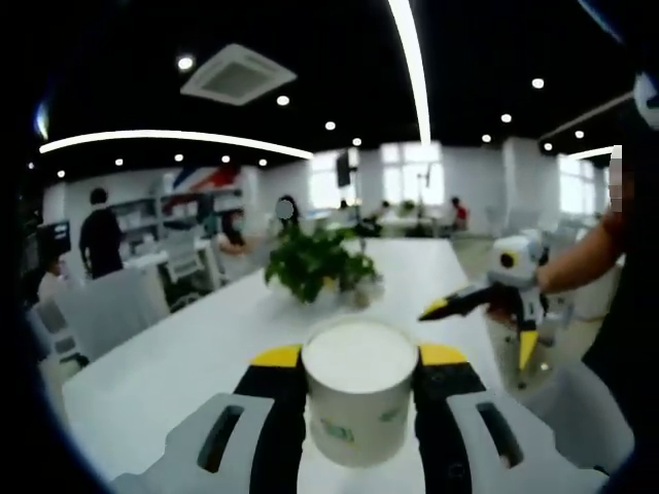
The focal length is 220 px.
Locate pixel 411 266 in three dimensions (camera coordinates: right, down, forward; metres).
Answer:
(0.333, 0.073, 1.197)

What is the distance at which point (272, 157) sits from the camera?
6369mm

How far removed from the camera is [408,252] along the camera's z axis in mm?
1484

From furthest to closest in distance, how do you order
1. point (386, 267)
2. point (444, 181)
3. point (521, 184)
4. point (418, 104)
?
1. point (444, 181)
2. point (521, 184)
3. point (418, 104)
4. point (386, 267)

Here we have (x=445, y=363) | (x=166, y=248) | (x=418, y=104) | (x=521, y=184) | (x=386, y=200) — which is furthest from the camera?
(x=386, y=200)

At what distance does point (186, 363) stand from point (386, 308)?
70.0 cm

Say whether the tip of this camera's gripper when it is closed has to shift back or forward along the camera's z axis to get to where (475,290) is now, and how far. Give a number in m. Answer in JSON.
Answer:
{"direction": "forward", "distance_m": 0.156}

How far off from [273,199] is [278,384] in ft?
23.840

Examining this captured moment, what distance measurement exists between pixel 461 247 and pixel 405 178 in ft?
7.591

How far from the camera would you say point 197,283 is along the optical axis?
8.426ft

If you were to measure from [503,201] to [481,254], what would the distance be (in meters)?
2.112

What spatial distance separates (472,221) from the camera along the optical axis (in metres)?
4.905

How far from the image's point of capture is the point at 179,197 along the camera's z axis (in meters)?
3.805

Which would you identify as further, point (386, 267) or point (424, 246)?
point (424, 246)

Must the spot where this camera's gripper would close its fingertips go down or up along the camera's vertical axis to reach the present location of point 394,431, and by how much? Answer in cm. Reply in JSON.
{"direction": "down", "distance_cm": 4.2}

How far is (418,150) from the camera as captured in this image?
16.504ft

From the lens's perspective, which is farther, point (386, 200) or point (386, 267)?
point (386, 200)

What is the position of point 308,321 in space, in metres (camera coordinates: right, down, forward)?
(-0.147, 0.233, 0.711)

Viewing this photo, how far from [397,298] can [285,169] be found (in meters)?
6.559

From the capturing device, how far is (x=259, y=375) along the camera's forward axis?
76 millimetres

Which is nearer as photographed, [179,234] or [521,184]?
[179,234]

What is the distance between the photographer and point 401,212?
421.9 centimetres

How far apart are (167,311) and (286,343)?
254.5cm

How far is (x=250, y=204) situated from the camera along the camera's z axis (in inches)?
234.68

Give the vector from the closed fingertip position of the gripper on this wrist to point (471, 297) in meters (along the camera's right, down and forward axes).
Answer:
(0.173, 0.014, 0.152)

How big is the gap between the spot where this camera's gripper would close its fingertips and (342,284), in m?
0.711

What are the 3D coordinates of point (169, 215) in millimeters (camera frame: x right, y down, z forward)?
(-4047, -830, 3569)
